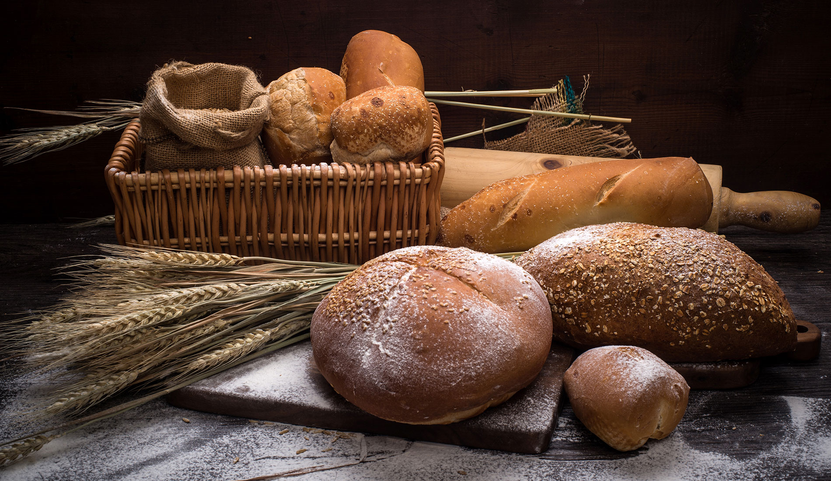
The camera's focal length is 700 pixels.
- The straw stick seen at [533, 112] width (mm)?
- 4 millimeters
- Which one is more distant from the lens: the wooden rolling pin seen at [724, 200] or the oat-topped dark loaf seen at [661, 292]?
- The wooden rolling pin
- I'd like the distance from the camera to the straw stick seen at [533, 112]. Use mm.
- 764 millimeters
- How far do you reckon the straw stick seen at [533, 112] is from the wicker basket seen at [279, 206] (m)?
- 0.336 meters
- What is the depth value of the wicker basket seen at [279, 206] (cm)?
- 55.5 centimeters
